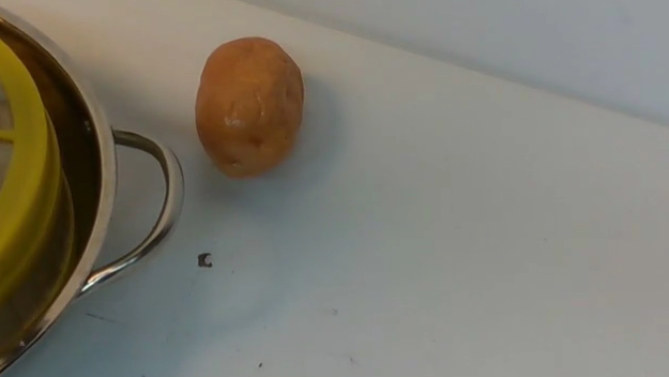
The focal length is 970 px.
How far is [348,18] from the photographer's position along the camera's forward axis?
0.670 meters

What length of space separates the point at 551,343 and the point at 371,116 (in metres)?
0.188

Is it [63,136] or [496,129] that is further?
[496,129]

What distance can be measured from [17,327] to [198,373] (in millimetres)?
100

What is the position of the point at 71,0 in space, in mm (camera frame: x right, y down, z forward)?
(-173, -123, 663)

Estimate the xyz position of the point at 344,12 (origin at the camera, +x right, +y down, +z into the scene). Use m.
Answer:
(0.007, -0.119, 0.667)

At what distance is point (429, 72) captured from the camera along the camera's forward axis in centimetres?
65.6

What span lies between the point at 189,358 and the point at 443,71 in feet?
0.876

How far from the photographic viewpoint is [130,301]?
0.535 m

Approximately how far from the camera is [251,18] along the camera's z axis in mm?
672

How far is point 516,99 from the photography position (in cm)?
65.0

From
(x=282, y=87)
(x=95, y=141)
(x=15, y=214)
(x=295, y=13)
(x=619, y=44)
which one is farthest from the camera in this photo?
(x=295, y=13)

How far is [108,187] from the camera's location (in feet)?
1.604

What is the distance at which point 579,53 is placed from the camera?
0.631 m

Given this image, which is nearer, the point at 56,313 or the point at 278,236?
the point at 56,313

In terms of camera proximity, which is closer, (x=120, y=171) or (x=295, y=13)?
(x=120, y=171)

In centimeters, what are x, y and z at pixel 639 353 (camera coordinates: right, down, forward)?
(17.5, 9.5, 54.6)

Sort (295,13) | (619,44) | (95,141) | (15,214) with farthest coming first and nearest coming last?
(295,13)
(619,44)
(95,141)
(15,214)

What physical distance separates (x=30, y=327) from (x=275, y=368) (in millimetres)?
130

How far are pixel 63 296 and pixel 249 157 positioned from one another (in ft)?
0.477

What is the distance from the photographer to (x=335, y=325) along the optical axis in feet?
1.767

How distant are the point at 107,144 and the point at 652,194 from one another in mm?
339

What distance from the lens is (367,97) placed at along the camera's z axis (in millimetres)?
638
